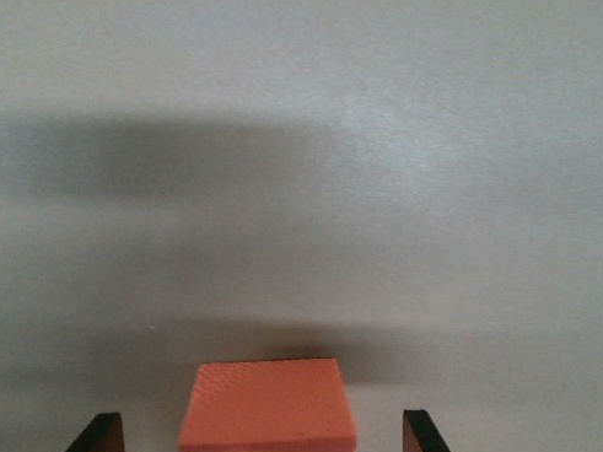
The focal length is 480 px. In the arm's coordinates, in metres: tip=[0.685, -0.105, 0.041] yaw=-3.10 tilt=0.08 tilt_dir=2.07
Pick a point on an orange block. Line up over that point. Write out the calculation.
Orange block: pixel (267, 442)
Where the gripper would land: (264, 419)
Gap right in the picture ≈ 0.001 m
Gap up in the picture ≈ -0.001 m
Picture right, in the arm's axes = (cos(yaw), sin(yaw)) = (cos(-3.10), sin(-3.10)) = (-0.999, -0.042)
Picture up, in the arm's axes = (-sin(yaw), cos(yaw)) = (0.042, -0.999)
Move = gap right × picture right + gap up × picture up = 0.001 × (-0.999, -0.042) + (-0.001) × (0.042, -0.999) = (-0.001, 0.001) m
New position = tip + move = (0.685, -0.105) + (-0.001, 0.001) = (0.684, -0.104) m
Distance to move = √((-0.001)² + 0.001²) = 0.001 m
Lined up already (within 0.02 m)? 0.001 < 0.02, so yes
